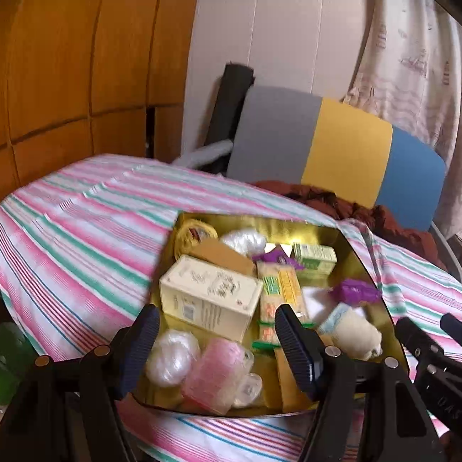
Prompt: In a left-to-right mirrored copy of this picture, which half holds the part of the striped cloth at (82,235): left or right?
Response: Right

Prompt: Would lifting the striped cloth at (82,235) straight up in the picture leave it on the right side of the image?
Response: No

